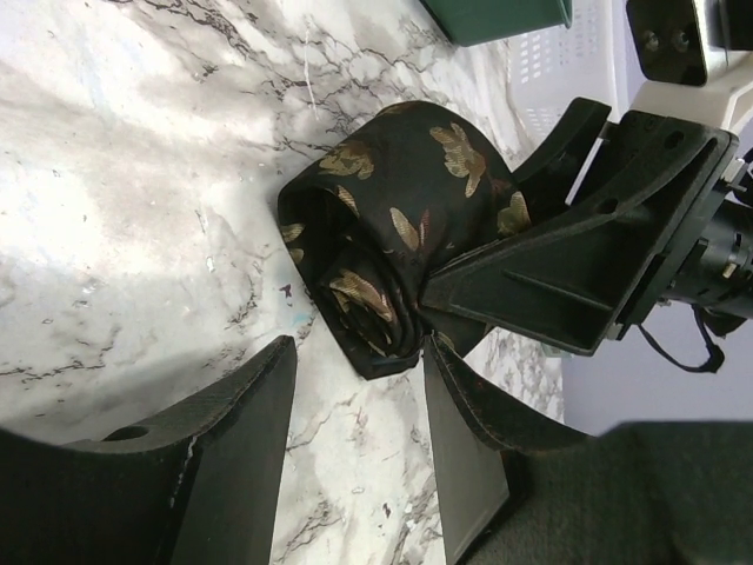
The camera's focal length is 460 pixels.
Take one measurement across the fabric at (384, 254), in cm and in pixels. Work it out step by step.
Actual span: about 9.7 cm
Edges: (312, 297), (512, 180)
Apparent span = sqrt((512 - 312)^2 + (297 - 180)^2) = 232 px
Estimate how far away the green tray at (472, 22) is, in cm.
31.8
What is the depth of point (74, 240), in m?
0.119
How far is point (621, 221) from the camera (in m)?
0.183
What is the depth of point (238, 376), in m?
0.107
